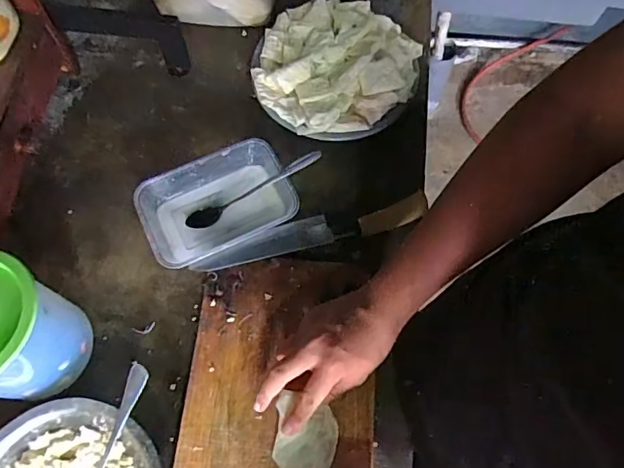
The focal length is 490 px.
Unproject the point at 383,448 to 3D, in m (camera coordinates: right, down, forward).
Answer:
(0.073, 0.219, 0.499)

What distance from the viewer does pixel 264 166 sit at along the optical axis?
1.991ft

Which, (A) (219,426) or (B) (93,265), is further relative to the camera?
(B) (93,265)

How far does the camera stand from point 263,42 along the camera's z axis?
65.5 centimetres

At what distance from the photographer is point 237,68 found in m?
0.680

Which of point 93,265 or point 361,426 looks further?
point 93,265

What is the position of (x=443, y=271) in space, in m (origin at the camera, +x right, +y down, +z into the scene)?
(0.120, 0.034, 0.446)

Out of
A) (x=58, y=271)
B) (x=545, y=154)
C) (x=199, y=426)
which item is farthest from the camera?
(x=58, y=271)

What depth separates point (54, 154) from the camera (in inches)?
24.41

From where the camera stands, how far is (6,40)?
0.542 m

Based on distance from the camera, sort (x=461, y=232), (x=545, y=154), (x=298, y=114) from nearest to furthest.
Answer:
(x=545, y=154) → (x=461, y=232) → (x=298, y=114)

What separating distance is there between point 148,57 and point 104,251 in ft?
0.948

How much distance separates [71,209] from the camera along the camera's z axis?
1.965 feet

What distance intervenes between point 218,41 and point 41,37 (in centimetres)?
22.8

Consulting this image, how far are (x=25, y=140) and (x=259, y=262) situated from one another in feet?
0.985

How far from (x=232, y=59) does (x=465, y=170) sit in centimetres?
39.7

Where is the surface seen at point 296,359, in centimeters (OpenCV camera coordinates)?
(-1.4, 11.7, 45.6)

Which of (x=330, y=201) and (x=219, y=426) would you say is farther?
(x=330, y=201)

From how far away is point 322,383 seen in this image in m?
0.455

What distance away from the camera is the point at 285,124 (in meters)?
0.621

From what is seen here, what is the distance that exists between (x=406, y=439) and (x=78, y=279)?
0.399 metres

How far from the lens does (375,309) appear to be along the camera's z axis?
47.0cm

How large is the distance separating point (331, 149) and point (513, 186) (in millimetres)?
259
